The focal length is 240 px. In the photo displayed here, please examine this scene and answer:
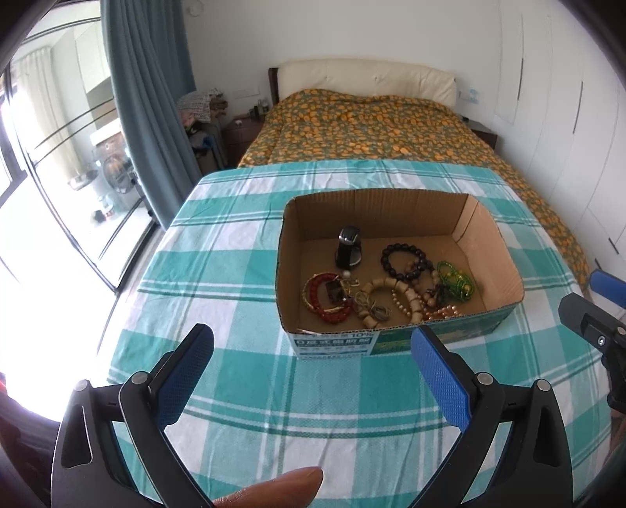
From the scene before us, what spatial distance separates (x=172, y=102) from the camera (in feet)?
4.10

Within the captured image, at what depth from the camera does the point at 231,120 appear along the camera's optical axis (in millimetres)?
2055

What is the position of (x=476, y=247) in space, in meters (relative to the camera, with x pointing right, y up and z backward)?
(0.260, 0.018, -0.314)

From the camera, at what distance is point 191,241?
1.413 ft

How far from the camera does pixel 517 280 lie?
8.58 inches

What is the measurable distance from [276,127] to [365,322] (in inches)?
68.57

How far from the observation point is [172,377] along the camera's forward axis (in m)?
0.07

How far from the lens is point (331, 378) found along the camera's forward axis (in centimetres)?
25.4

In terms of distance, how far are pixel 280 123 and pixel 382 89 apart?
3.127ft

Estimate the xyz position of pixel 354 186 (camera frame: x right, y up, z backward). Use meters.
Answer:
(0.093, 0.154, -0.495)

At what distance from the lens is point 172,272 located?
0.38 metres

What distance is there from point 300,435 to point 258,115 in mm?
2498

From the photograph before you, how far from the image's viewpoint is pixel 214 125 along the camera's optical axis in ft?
6.02

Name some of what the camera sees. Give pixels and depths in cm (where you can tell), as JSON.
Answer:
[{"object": "desk", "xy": [242, 281], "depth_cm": 35.7}, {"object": "small pearl strand", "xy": [440, 312]}]

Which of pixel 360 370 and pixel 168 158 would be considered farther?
pixel 168 158

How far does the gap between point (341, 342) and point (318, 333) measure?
0.03 meters

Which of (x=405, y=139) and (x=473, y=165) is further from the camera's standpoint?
(x=405, y=139)

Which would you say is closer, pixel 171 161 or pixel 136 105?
pixel 136 105
